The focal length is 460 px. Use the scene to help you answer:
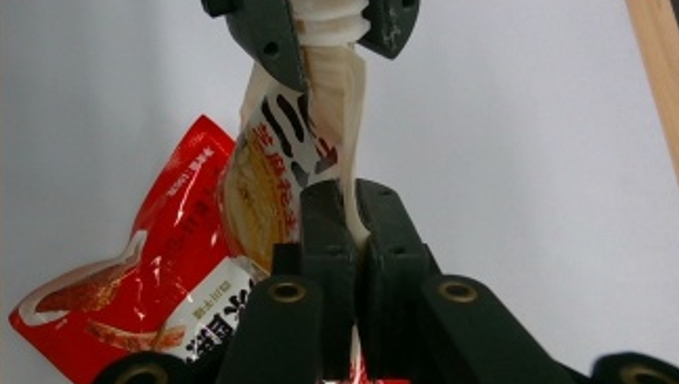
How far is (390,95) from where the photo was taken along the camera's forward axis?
32.8 centimetres

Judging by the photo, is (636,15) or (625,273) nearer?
(625,273)

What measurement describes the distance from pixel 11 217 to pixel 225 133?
12.5cm

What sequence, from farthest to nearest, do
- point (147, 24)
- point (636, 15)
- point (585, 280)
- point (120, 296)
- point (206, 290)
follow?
point (636, 15) > point (585, 280) > point (147, 24) > point (206, 290) > point (120, 296)

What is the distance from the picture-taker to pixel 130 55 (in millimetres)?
274

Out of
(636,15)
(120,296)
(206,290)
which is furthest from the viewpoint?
(636,15)

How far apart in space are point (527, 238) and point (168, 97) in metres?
0.265

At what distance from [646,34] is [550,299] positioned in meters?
0.294

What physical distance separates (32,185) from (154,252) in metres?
0.083

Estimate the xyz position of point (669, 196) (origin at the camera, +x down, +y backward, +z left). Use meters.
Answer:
(0.003, -0.390, -0.267)

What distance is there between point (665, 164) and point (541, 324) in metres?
0.186

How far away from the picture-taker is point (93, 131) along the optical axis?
25.7 centimetres

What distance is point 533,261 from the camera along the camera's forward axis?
33.5cm

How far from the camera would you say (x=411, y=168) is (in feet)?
1.051

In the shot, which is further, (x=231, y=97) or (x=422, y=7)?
(x=422, y=7)

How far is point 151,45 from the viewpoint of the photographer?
0.280m

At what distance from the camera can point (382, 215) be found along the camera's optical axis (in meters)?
0.093

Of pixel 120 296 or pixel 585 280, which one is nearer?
pixel 120 296

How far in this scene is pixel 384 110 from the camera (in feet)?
1.062

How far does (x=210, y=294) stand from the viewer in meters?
0.250

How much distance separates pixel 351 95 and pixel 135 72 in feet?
0.767

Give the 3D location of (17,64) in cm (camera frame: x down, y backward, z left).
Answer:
(-7.5, -25.1, 19.0)

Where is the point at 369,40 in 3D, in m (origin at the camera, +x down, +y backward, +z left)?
(-0.030, -0.091, -0.006)
